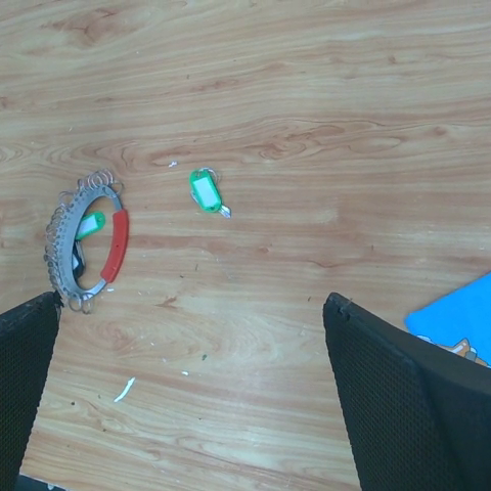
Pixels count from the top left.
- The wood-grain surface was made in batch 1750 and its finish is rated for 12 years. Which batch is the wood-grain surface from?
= The wood-grain surface is from batch 1750.
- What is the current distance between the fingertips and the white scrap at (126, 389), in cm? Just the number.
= 33.4
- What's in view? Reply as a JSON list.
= ["wood-grain surface", "grey and red ring with small metal loops", "green tags", "blue item", "white scraps", "black gripper fingers"]
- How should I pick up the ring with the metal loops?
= Grip it by its smooth curved handle section and keep clear of the small metal loops so they don't snag.
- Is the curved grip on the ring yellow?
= No, it's red.
